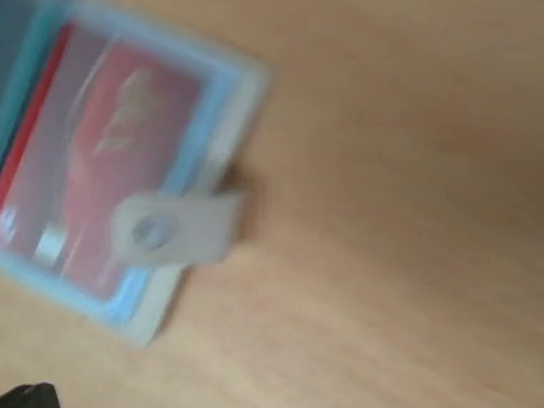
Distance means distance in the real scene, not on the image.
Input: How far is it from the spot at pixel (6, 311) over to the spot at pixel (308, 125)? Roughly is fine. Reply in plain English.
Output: Straight-line distance, the spot at pixel (6, 311) to the spot at pixel (308, 125): 13 cm.
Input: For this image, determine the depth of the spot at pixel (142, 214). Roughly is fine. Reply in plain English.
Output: The spot at pixel (142, 214) is at a depth of 16 cm.
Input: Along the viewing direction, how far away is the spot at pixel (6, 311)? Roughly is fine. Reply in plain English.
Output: The distance between the lens and the spot at pixel (6, 311) is 21 cm.
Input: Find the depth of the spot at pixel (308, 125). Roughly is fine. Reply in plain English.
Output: Measured from the camera, the spot at pixel (308, 125) is 19 cm away.
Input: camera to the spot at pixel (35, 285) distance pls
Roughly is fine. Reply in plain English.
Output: The estimated depth of the spot at pixel (35, 285) from the camera is 21 cm.
